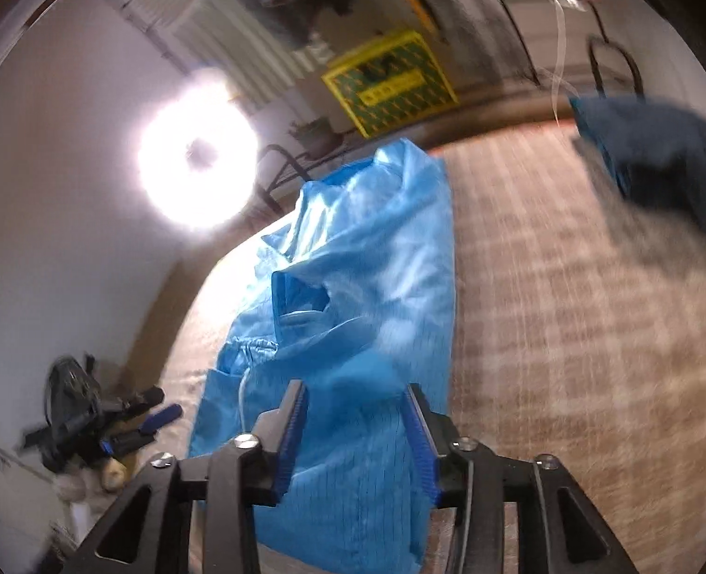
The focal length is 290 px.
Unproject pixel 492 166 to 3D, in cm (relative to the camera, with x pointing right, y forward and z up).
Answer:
(17.5, 31.5, 15.6)

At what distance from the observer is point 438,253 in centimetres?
26.6

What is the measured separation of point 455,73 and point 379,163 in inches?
23.98

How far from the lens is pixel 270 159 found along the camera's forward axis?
115.0cm

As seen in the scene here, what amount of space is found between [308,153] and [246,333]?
937 millimetres

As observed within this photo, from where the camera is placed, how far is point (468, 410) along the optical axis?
16.9cm

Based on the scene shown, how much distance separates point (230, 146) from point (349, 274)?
56.7 centimetres

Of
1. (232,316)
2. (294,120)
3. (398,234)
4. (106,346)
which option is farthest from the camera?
(106,346)

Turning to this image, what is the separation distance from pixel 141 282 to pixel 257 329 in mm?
2644

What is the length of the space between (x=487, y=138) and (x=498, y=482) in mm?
448

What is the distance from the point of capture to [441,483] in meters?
0.06

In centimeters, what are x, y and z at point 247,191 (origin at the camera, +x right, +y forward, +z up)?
(-28.3, 72.0, 26.4)

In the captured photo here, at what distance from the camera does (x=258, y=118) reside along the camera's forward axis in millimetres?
1005

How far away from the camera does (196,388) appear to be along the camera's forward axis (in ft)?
1.21

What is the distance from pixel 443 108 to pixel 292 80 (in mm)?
522

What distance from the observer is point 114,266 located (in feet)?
6.35

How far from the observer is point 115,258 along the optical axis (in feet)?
6.36

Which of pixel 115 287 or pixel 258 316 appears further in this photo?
pixel 115 287

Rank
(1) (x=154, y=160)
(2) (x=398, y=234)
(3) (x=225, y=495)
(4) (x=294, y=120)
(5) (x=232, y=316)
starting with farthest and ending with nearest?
(4) (x=294, y=120) → (1) (x=154, y=160) → (5) (x=232, y=316) → (2) (x=398, y=234) → (3) (x=225, y=495)

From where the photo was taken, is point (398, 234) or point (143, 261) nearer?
point (398, 234)

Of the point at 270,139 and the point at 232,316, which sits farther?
the point at 270,139

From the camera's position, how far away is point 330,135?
1.02 m

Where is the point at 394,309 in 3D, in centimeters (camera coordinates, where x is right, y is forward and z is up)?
(3.6, 24.6, -1.9)
